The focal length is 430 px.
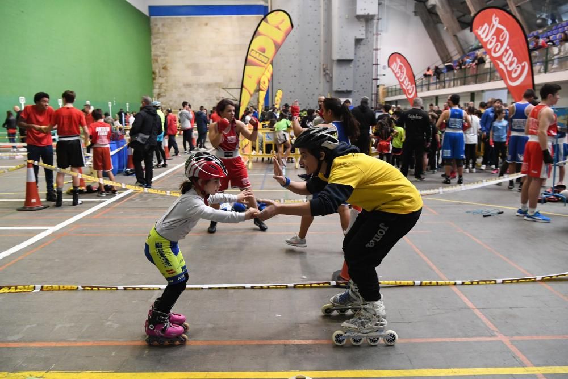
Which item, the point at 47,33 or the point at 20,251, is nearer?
the point at 20,251

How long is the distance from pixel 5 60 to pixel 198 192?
1878cm

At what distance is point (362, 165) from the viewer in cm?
290

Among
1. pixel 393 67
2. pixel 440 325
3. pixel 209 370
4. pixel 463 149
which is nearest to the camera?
pixel 209 370

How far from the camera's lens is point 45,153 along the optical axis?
8.48 meters

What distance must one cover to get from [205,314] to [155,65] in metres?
37.2

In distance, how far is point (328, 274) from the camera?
4.78 m

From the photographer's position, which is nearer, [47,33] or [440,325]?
[440,325]

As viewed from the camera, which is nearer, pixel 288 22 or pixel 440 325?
pixel 440 325

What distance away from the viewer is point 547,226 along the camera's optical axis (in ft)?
21.8

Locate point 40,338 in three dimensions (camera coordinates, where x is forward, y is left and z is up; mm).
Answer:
(3422, 1956, -1193)

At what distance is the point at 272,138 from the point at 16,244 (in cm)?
1006

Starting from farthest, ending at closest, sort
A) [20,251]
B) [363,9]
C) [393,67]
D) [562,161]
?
[363,9] → [393,67] → [562,161] → [20,251]

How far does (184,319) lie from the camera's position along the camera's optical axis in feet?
11.5

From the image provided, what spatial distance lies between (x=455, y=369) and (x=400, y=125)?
993 cm

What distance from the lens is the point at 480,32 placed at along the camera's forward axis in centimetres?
925

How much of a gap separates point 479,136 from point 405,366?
41.0 ft

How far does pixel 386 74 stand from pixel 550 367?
139 ft

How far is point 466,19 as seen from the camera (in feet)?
133

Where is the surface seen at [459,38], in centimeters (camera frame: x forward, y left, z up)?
(3631, -1491, 1281)

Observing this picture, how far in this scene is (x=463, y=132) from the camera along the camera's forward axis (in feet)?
35.7

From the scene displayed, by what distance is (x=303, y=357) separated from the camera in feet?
10.3

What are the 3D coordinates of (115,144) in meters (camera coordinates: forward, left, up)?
(11.84, 4.69, 1.26)
